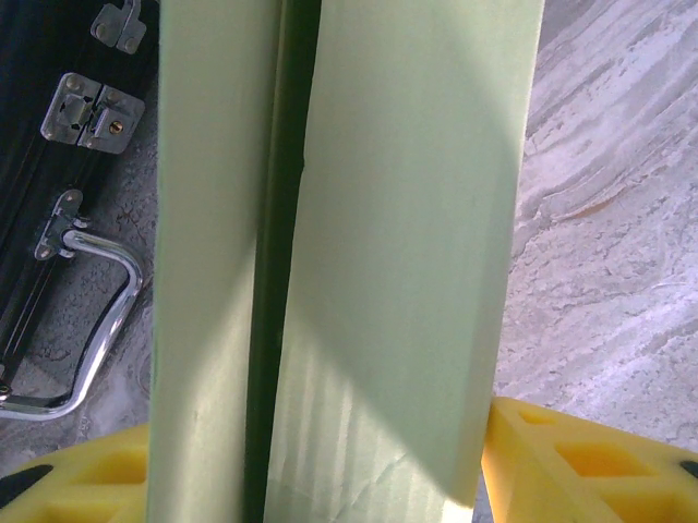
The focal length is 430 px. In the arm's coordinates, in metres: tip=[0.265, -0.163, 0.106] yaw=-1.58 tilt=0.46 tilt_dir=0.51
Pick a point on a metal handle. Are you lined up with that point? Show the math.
Metal handle: at (17, 408)
Going straight down, the gripper lands at: (360, 423)
Error right in the image ≈ -0.187 m
Error up in the image ≈ -0.039 m, after correcting for the viewing angle (in raw pixels, the point is above the landing spot)
Image right, in the arm's axes = (cos(yaw), sin(yaw)) = (cos(-1.58), sin(-1.58)) = (-0.009, -1.000)
Image up, in the arm's axes = (-sin(yaw), cos(yaw)) = (1.000, -0.009)
Move = error right · image right + error up · image up = -0.187 · (-0.009, -1.000) + (-0.039) · (1.000, -0.009) = (-0.037, 0.187) m
Goal = tip + move = (0.265, -0.163) + (-0.037, 0.187) = (0.228, 0.024) m
Length of the move = √((-0.037)² + 0.187²) = 0.191 m
Lined up (within 0.02 m)? 0.191 ≥ 0.02, so no
